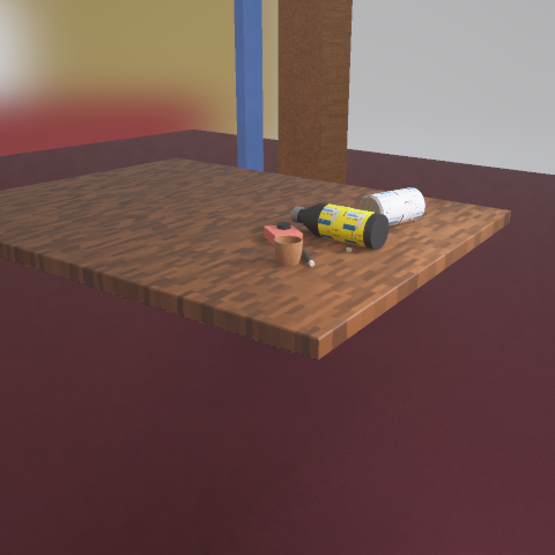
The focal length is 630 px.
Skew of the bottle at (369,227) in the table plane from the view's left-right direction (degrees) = 39
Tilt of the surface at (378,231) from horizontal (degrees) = 90
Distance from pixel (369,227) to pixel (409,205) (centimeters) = 18.8
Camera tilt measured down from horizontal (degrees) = 21
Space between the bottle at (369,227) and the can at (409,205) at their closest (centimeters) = 5.6
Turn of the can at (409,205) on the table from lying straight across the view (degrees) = 36
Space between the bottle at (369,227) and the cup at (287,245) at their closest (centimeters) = 9.9
